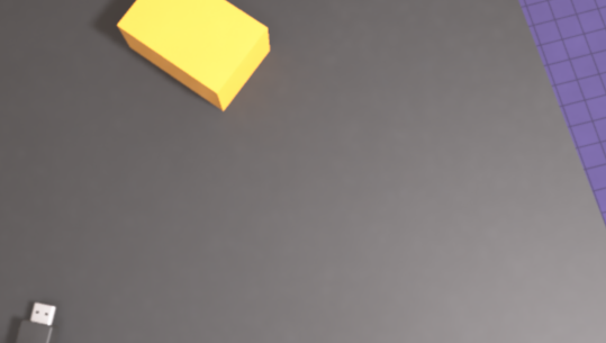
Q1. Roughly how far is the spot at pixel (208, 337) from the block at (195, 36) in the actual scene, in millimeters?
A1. Around 113 millimeters

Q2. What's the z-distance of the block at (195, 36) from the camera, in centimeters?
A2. Around 23.9 centimeters

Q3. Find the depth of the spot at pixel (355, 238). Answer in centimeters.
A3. Around 24.0 centimeters

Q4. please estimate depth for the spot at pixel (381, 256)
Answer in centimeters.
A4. Around 23.8 centimeters

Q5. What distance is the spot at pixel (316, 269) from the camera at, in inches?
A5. Around 9.3 inches

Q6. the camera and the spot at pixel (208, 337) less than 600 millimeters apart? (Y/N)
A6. Y

